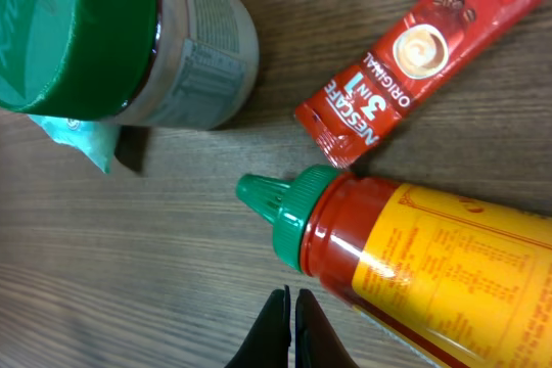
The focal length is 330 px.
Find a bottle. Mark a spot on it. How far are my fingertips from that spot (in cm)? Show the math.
Where the fingertips would meet: at (291, 304), depth ≈ 9.5 cm
Bottle: at (485, 279), depth ≈ 8.2 cm
Ahead = object depth − fingertip depth = 8.2 − 9.5 = -1.3 cm
Right of the fingertips ≈ 4.8 cm
Down from the fingertips ≈ -1.1 cm
Total distance = √(ahead² + right² + down²) = √((-1.3)² + 4.8² + (-1.1)²) = 5.1 cm
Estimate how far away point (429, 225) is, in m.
0.095
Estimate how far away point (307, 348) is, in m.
0.062
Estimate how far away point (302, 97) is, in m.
0.147
